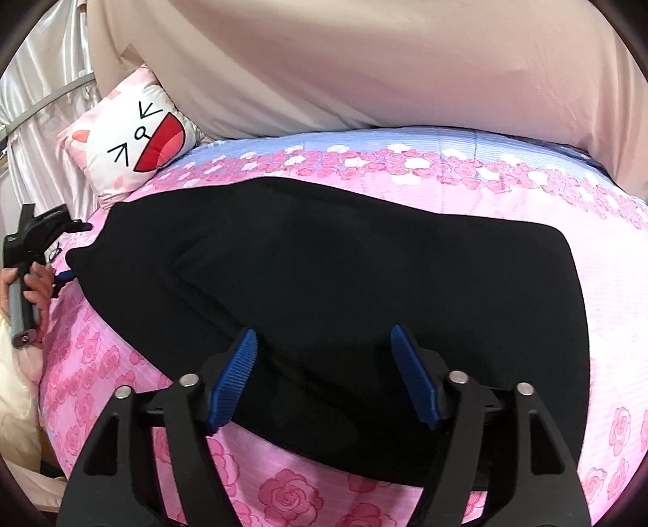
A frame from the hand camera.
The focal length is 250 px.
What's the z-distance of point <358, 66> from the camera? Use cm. 28.8 centimetres
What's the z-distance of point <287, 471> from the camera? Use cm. 9.4 centimetres
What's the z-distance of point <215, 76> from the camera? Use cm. 38.7 centimetres
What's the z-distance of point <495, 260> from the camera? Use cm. 14.7 centimetres
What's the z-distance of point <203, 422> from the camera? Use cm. 5.7 centimetres
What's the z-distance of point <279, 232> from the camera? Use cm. 19.5 centimetres
